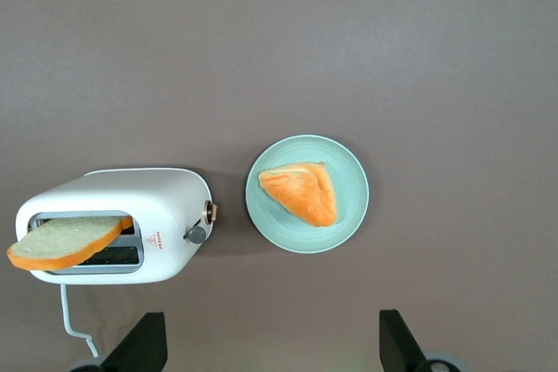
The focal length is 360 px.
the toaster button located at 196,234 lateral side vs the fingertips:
Left
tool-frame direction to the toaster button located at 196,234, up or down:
Down
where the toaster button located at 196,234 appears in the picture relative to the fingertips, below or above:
Above
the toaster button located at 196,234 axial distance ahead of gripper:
12.7in
